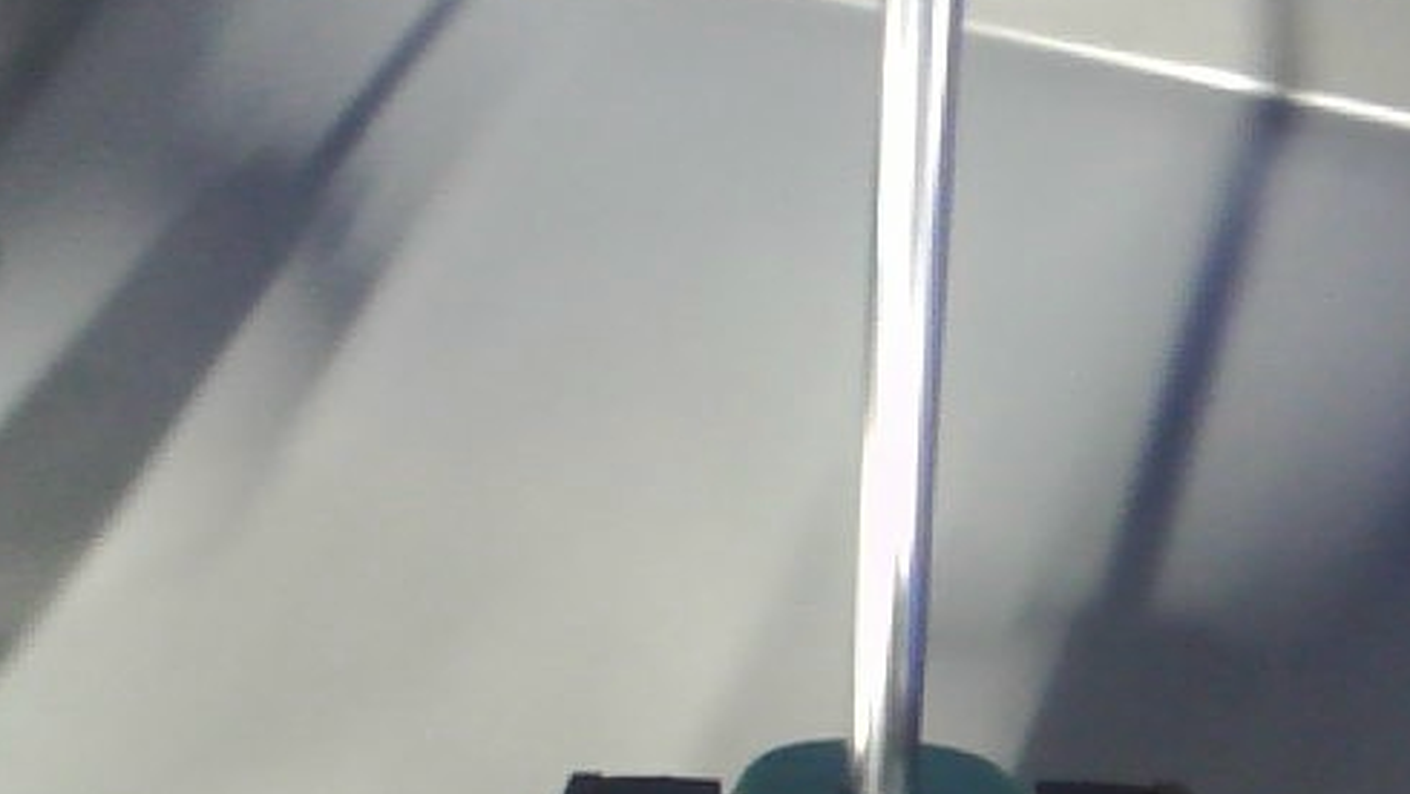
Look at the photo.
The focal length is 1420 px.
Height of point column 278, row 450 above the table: 0.0cm
